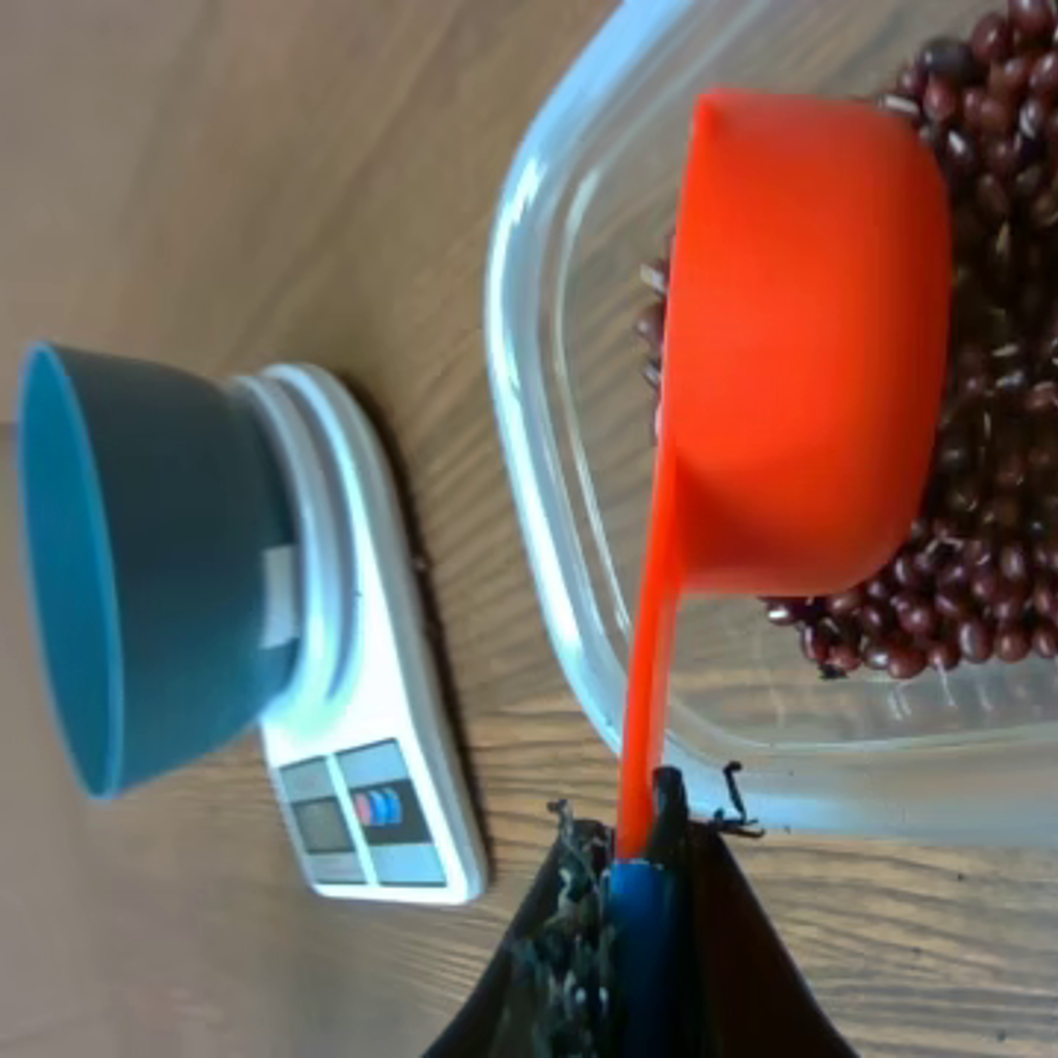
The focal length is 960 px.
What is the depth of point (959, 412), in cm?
14.9
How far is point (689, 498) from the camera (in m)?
0.106
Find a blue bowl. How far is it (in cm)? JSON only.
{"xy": [157, 515], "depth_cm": 29.4}
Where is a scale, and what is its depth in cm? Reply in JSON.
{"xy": [360, 736], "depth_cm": 35.9}
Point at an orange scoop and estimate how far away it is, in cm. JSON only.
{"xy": [809, 254], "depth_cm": 10.2}
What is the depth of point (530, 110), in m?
0.280
